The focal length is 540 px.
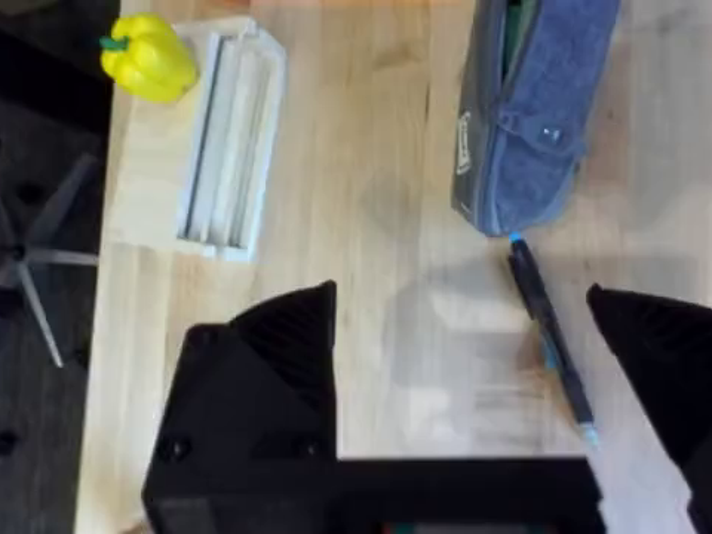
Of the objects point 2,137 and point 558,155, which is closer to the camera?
point 558,155

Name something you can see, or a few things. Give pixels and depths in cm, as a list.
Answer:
- pen [551,341]: 36.9 cm

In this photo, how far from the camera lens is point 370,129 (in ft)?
1.42

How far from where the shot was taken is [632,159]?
14.40 inches

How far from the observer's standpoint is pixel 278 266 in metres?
0.45

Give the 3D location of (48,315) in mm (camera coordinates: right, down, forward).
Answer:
(-954, 150, 1643)

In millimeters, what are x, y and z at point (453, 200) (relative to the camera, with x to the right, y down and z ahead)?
(70, -48, 394)

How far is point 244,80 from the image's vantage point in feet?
1.45

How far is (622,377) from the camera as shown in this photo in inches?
14.08

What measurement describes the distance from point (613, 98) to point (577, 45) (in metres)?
0.09

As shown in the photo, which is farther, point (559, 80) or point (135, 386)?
point (135, 386)

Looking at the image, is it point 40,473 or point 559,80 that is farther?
point 40,473

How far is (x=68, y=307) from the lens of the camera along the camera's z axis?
63.71 inches

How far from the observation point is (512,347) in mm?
383

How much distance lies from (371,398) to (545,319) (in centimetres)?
14.0

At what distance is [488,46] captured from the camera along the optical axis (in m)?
0.31

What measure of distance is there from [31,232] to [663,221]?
1.59 metres

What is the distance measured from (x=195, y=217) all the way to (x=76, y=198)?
135.2cm
